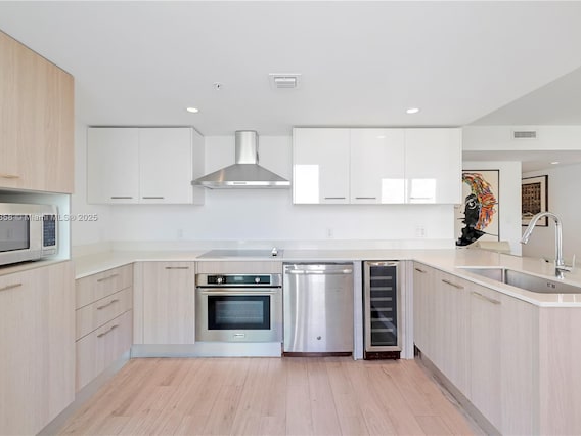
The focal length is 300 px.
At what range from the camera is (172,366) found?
263 cm

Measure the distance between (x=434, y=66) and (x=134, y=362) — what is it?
3.26m

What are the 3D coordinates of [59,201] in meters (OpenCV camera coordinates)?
(-1.42, -0.10, 1.88)

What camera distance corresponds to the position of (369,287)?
2.73 metres

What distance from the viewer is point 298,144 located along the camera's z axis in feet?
10.0

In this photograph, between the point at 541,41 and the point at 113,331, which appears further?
the point at 113,331

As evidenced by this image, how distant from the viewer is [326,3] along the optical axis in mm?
1281

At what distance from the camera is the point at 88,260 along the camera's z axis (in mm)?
2762

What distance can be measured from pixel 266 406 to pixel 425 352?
1357mm

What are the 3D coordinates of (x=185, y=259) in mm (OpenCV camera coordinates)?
(-952, 377, 2768)

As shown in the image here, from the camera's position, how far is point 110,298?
7.82 feet

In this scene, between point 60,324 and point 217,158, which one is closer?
point 60,324

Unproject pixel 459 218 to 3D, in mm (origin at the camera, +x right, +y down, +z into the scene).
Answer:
(2851, 8, 5067)

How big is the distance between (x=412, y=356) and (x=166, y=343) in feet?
7.30

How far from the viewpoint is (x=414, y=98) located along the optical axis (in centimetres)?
234

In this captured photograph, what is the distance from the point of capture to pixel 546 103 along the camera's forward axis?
3013 mm

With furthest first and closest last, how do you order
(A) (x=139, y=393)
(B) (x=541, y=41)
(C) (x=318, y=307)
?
(C) (x=318, y=307) → (A) (x=139, y=393) → (B) (x=541, y=41)

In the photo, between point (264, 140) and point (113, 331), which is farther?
point (264, 140)

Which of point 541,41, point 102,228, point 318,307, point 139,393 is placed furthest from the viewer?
point 102,228

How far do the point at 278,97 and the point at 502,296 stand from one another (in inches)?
76.0

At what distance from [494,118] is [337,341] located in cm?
308

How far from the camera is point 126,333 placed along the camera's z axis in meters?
2.60

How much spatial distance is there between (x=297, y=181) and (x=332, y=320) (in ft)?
4.51
